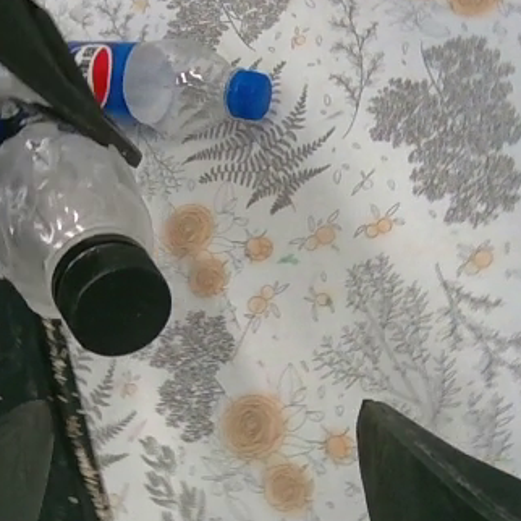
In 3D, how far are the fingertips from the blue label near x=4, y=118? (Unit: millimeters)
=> 137 mm
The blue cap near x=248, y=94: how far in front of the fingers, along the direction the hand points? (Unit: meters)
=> 0.293 m
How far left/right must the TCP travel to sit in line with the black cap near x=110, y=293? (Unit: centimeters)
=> Left: 2.5 cm
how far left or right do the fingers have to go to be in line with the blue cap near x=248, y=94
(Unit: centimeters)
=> Right: 2.4 cm
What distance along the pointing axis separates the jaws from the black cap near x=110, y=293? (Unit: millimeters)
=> 34 mm
